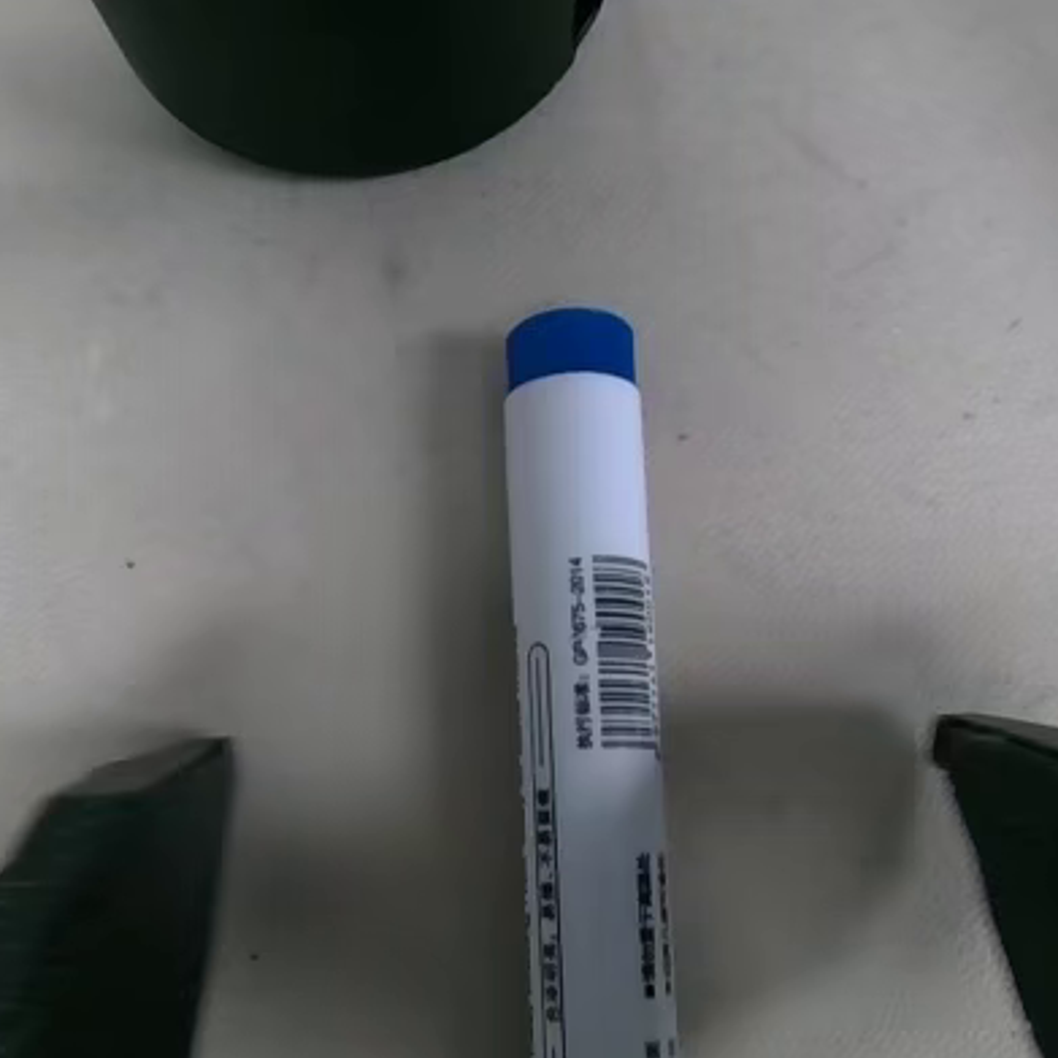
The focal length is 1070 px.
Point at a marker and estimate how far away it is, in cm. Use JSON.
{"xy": [585, 780], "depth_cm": 9.8}
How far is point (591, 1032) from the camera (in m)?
0.094
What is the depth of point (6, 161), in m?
0.130
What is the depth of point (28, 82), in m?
0.132
